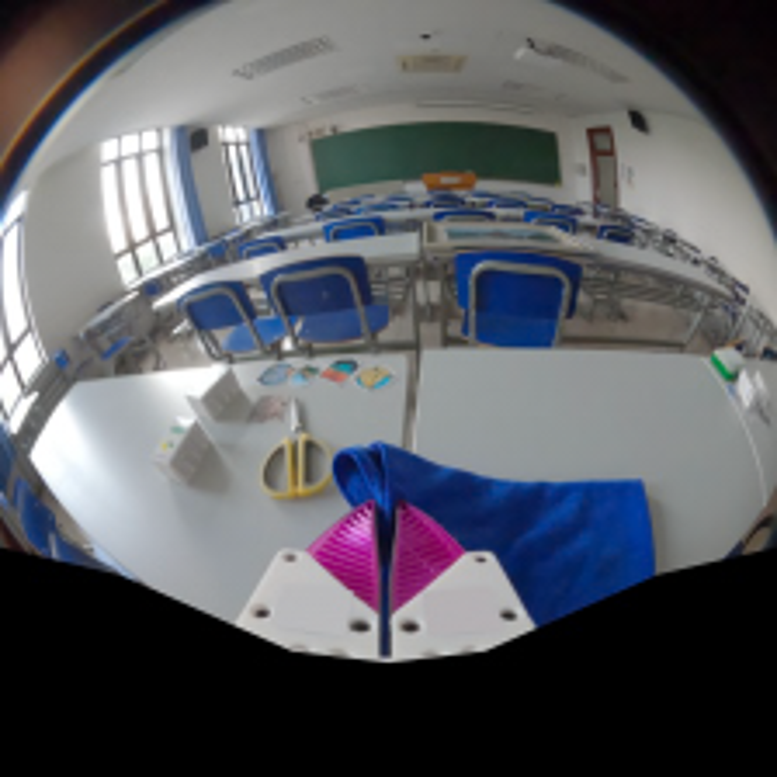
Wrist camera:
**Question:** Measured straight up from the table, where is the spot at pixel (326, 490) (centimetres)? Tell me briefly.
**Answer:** The spot at pixel (326, 490) is 0.0 cm above the table.

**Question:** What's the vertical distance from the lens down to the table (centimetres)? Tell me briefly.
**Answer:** The camera is 24.8 cm above the table.

